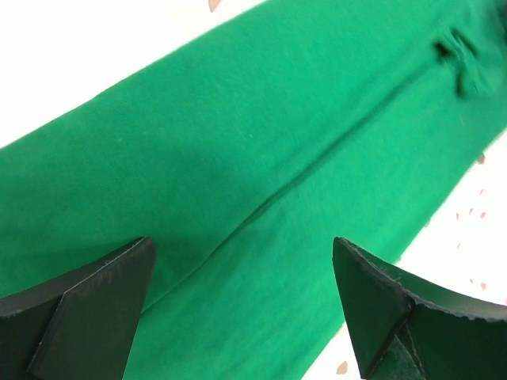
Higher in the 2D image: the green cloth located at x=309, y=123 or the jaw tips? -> the green cloth located at x=309, y=123
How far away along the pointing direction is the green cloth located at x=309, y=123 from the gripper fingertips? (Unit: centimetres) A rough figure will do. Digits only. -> 7
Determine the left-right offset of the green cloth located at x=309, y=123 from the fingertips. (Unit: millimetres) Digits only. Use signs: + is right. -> +38
